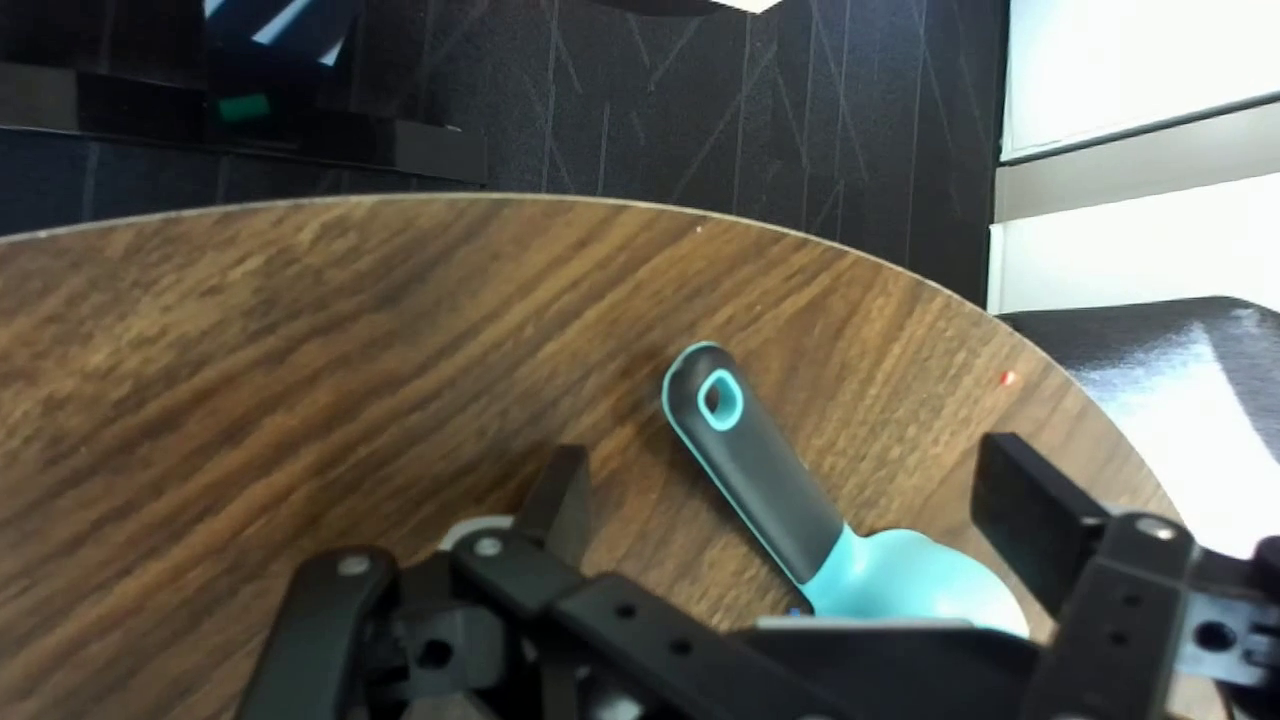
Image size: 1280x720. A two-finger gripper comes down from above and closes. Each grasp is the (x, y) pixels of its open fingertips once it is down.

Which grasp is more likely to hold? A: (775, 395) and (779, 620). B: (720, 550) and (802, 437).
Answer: B

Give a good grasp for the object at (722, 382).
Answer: [[740, 626], [840, 440]]

